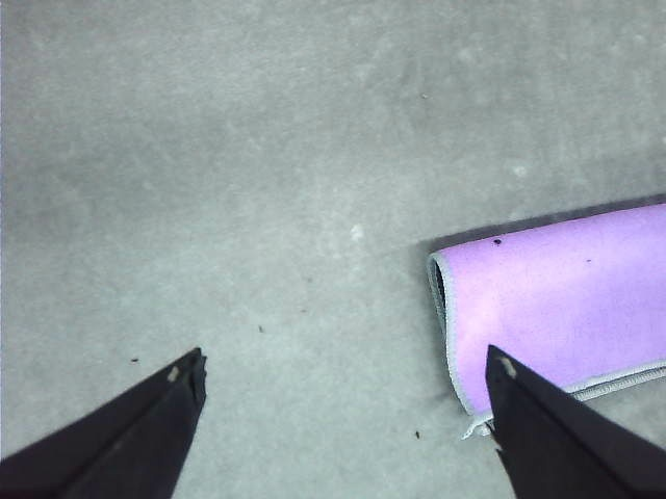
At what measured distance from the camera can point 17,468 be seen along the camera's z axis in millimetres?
72

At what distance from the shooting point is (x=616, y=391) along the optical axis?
1.141ft

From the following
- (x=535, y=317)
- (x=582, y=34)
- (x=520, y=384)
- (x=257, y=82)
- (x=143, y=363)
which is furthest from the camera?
(x=582, y=34)

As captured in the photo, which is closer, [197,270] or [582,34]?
[197,270]

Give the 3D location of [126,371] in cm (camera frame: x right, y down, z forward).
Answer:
(-12.9, 7.2, 27.9)

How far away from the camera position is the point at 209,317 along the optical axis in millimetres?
290

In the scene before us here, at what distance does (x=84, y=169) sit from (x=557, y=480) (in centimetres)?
28.4

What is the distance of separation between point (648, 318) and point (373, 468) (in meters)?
0.23

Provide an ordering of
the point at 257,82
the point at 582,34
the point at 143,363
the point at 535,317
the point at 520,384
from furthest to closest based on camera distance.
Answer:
the point at 582,34 → the point at 535,317 → the point at 257,82 → the point at 143,363 → the point at 520,384

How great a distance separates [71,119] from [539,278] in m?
0.31

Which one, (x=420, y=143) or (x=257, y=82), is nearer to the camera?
(x=257, y=82)

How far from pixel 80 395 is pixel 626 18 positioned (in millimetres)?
459

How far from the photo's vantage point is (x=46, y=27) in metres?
0.28

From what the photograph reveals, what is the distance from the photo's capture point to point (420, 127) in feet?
1.06

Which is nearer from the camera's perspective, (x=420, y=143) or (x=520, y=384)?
(x=520, y=384)

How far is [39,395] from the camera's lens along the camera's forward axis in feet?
0.88

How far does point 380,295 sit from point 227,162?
0.13m

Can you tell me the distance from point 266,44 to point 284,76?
23 millimetres

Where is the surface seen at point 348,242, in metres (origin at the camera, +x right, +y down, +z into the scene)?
(0.001, -0.004, 0.310)

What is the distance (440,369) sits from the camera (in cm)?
32.0

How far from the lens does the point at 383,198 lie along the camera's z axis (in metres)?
0.32

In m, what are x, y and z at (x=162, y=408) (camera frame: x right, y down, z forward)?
(-0.037, 0.032, 0.096)

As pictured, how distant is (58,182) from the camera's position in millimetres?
275
